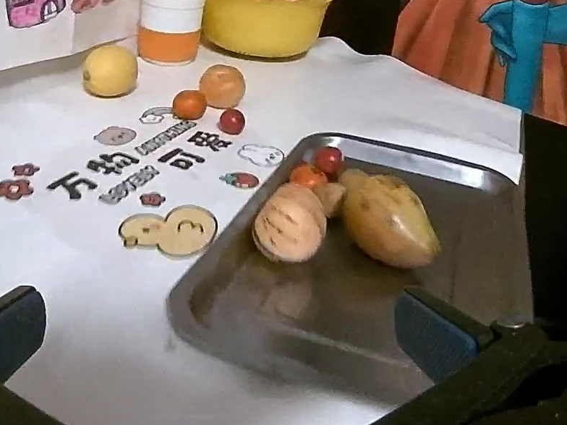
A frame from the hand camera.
If a card slides sideways across the lens and the small red fruit at (231, 123) is still visible after the lemon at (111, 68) is hidden, which side did the card come from, right or left?
Answer:
left
Suppose the lemon gets carried past the small red fruit at (231, 123) to its far side. Would it go left or right across the image?
Answer:
right
